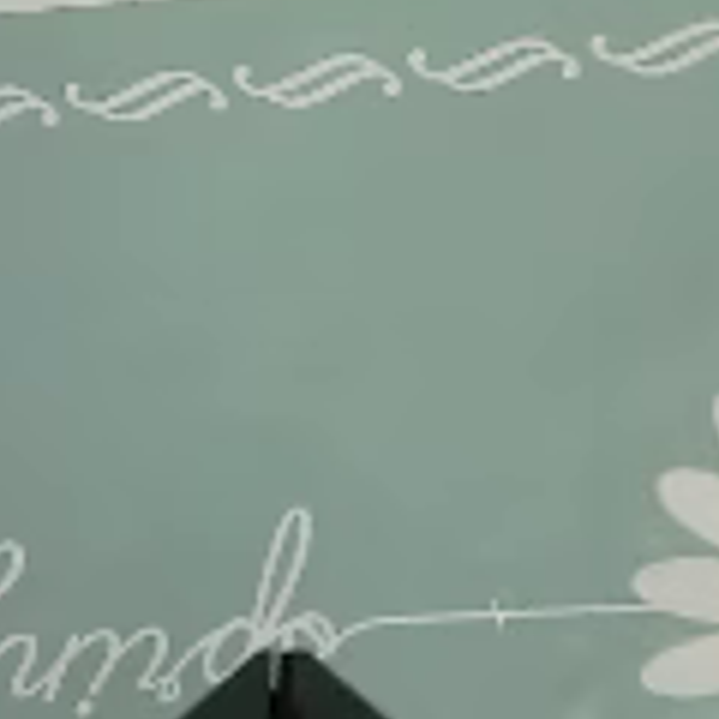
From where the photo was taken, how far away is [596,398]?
0.957 feet

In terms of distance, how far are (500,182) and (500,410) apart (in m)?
0.048

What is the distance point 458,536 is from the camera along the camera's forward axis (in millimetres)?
298

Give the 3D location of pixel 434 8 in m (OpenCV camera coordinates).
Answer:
(0.015, -0.070, 0.280)

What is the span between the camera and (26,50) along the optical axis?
0.285 m

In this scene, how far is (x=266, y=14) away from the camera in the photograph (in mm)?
282

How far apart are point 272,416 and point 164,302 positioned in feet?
0.110

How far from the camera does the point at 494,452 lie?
0.295 meters

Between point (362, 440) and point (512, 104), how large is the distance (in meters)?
0.076

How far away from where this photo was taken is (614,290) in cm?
28.8

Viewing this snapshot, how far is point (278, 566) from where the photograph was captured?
0.988ft

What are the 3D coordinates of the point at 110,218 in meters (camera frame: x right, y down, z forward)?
(-0.053, -0.030, 0.290)

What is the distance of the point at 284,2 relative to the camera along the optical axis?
0.922 feet

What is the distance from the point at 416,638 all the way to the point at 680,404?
76 mm

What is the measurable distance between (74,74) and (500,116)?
8.8 centimetres

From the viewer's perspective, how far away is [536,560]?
0.977 feet

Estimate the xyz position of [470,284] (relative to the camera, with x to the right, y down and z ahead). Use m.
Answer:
(0.023, -0.015, 0.289)
